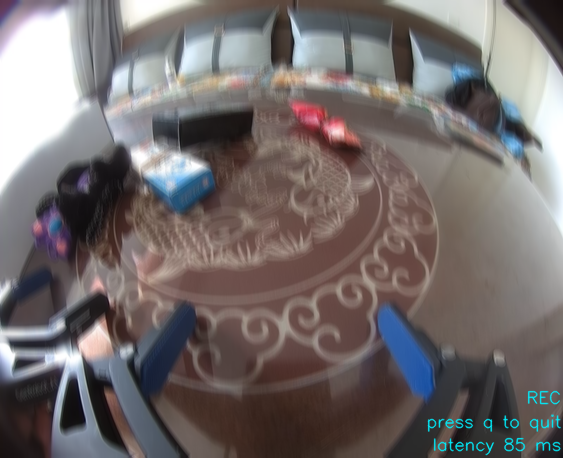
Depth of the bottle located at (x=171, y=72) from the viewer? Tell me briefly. Depth: 69.3 cm.
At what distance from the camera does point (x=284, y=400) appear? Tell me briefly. Roughly 8.6 cm from the viewpoint.
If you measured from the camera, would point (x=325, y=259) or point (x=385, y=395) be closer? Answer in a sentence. Point (x=385, y=395) is the nearer one.
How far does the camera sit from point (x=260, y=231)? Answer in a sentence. That's 14.7 cm.
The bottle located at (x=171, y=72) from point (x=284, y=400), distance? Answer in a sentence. My estimate is 120.7 cm.
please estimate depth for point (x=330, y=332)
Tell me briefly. 10.7 cm, roughly.
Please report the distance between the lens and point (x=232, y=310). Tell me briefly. Depth: 11.4 cm.
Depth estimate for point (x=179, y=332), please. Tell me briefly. About 8.9 cm from the camera.
